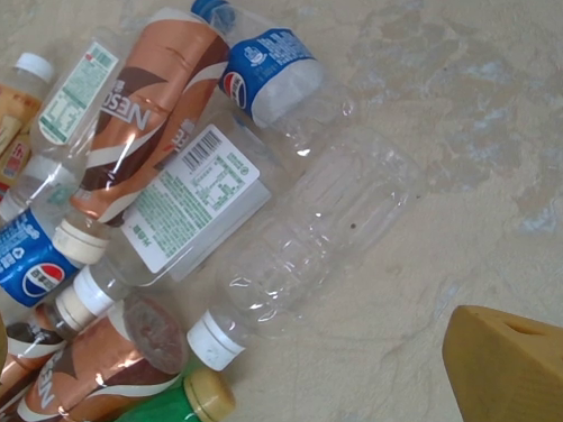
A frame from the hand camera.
* **lateral correction for the green-printed label seen at (x=72, y=101):** Left 10.9 cm.
* **planar TCP move to the green bottle seen at (x=184, y=410):** Left 2.2 cm, down 16.0 cm.
* **the green-printed label seen at (x=72, y=101) distance along gripper axis:** 23.0 cm.
* **lateral move to align with the blue label seen at (x=19, y=256):** Left 13.3 cm.
